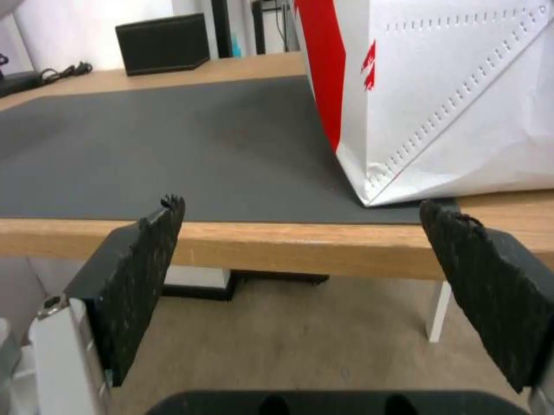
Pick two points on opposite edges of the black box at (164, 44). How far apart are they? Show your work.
True span ≈ 22.4 cm
Edge pixels: (121, 51), (206, 39)
Span in pixels = √((206 − 121)² + (51 − 39)²) = 86 px
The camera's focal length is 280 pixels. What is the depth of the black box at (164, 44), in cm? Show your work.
Depth = focal length × true span ÷ span in pixels = 280 × 22.4 ÷ 86 = 72.9 cm
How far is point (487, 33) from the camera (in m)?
0.178
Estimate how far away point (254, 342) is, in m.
1.081
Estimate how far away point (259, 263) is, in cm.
22.7
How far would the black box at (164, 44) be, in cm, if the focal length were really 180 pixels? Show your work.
Depth = focal length × true span ÷ span in pixels = 180 × 22.4 ÷ 86 = 46.9 cm
